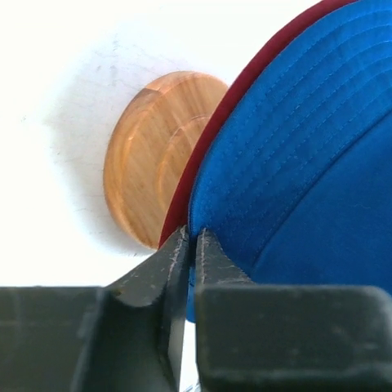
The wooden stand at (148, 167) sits 10.0 centimetres from the gripper's fingertips.
